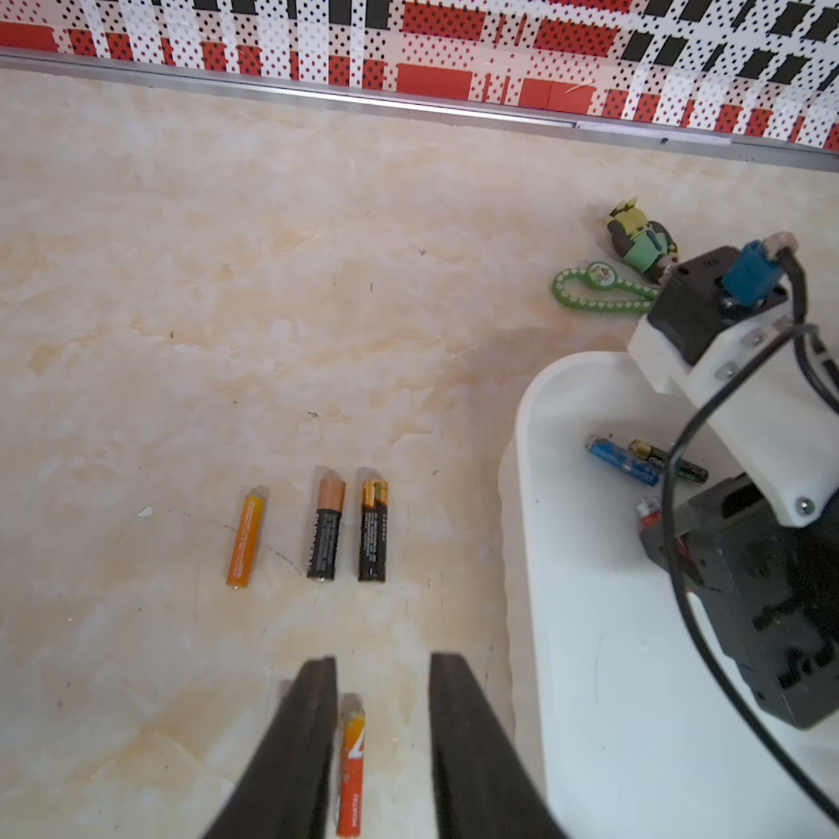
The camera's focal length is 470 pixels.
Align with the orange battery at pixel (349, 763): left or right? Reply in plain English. Measured against the claw, the orange battery at pixel (349, 763) lies left.
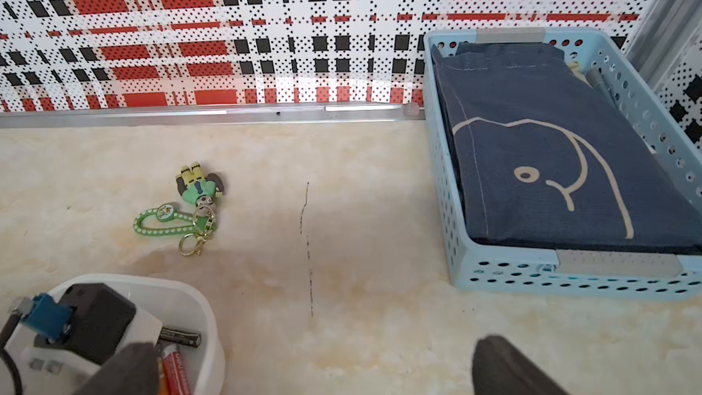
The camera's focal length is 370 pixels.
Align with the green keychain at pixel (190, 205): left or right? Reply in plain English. Measured against the claw, the green keychain at pixel (190, 205) lies left.
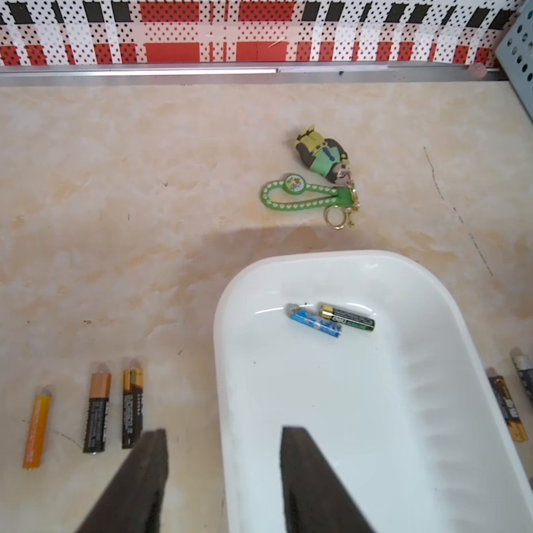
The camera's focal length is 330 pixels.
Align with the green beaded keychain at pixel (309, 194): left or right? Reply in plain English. Measured against the claw, the green beaded keychain at pixel (309, 194) lies right.
